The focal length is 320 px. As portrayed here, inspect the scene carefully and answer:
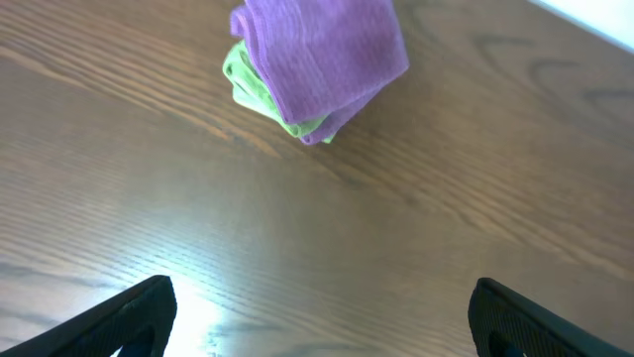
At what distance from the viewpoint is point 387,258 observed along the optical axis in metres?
0.394

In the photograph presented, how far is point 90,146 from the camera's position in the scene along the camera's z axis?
0.337 metres

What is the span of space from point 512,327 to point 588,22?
0.612 m

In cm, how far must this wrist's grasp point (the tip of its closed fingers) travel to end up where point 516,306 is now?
5.1

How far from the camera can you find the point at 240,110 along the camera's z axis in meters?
0.371

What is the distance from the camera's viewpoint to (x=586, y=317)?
1.467 feet

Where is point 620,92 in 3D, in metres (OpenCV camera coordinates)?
(0.460, -0.133, 0.487)

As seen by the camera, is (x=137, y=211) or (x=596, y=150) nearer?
(x=137, y=211)

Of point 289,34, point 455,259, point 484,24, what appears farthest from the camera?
point 484,24

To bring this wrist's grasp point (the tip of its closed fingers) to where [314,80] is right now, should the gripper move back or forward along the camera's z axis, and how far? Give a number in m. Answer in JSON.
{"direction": "forward", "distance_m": 0.203}

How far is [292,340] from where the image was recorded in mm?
365

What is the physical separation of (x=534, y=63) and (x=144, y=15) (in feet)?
1.697

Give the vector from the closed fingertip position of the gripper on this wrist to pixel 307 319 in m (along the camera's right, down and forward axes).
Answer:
(-0.013, 0.128, 0.275)

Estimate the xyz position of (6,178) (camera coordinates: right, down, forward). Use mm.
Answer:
(-315, -1, 320)

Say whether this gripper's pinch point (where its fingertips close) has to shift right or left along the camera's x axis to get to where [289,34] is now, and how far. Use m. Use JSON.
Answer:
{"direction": "left", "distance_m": 0.025}

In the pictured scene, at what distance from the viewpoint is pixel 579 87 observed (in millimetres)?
472

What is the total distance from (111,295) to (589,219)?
62.4 cm

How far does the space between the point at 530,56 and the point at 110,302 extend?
56.2 centimetres

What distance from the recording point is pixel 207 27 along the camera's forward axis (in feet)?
1.209

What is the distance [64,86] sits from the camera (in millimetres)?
336

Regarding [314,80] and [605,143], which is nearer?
[314,80]

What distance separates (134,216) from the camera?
34.1cm

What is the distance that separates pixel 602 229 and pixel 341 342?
16.27 inches

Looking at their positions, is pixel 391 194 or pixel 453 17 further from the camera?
pixel 453 17

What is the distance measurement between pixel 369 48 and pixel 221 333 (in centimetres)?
33.7

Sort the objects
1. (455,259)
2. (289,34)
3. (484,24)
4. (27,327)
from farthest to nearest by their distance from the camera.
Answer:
(484,24)
(455,259)
(27,327)
(289,34)

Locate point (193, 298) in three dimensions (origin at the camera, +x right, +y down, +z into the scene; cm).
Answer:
(-13.7, 12.9, 34.7)
